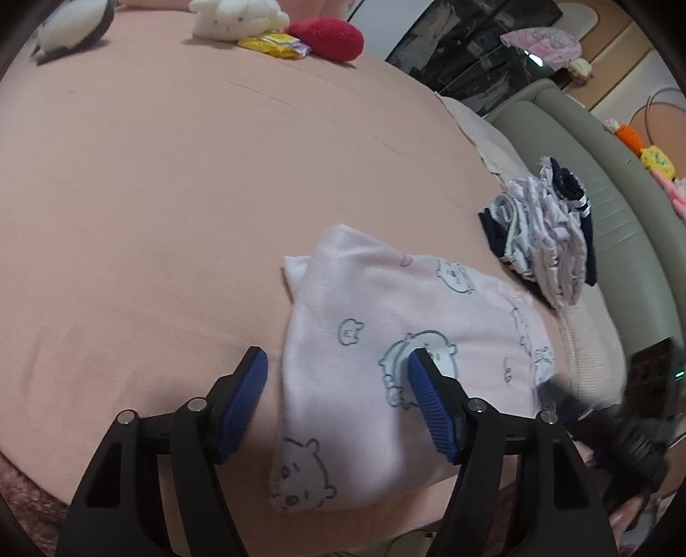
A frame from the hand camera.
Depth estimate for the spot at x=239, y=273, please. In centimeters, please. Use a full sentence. The spot at x=239, y=273 appears at a camera distance of 13.1 cm.
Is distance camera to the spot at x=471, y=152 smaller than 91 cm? Yes.
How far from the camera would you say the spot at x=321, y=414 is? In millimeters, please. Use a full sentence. The spot at x=321, y=414 sits 102 mm from the camera.
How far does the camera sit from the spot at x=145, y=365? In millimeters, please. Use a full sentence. Along the camera's viewing axis, the spot at x=145, y=365 is 87 mm out.
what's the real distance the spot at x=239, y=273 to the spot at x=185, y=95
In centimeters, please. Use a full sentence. As the crow flies, the spot at x=239, y=273 to the spot at x=185, y=95 is 21.0 cm.
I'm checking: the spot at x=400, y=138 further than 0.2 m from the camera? Yes.
